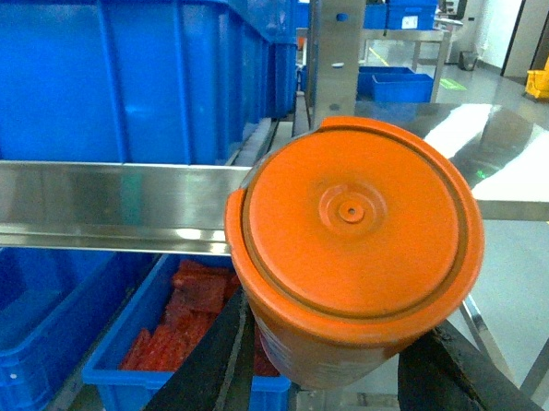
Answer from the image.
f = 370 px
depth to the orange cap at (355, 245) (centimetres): 6
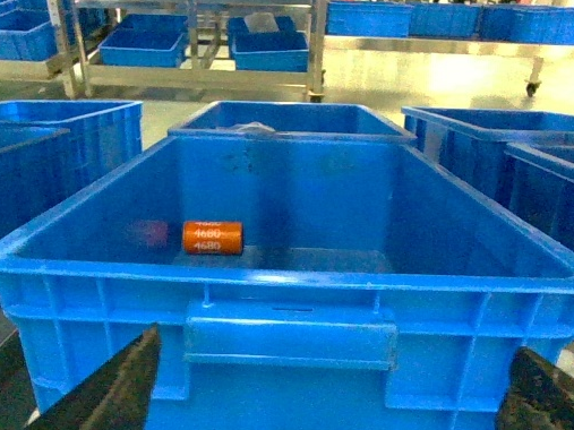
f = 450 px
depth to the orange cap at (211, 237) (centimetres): 61
